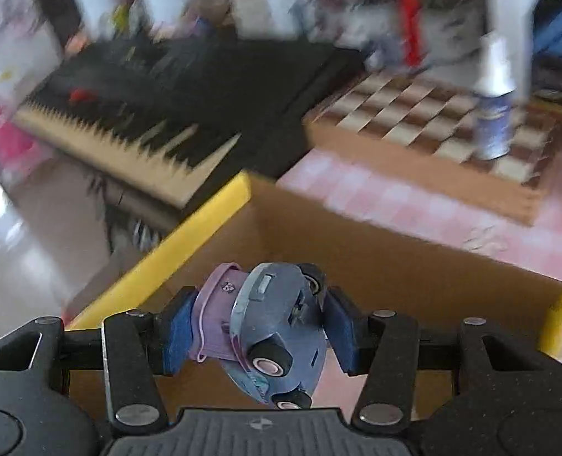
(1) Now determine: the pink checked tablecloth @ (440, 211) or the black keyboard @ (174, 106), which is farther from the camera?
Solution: The black keyboard, it's more distant.
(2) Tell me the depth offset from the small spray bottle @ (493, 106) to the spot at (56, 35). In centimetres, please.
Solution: 158.1 cm behind.
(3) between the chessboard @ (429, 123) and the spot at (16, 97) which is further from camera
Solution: It would be the spot at (16, 97).
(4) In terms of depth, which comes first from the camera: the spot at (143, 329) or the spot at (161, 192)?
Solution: The spot at (143, 329), I think.
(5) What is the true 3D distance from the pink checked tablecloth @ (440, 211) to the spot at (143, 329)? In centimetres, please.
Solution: 34.7 cm or so.
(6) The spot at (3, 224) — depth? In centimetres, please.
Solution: It's about 198.5 cm away.
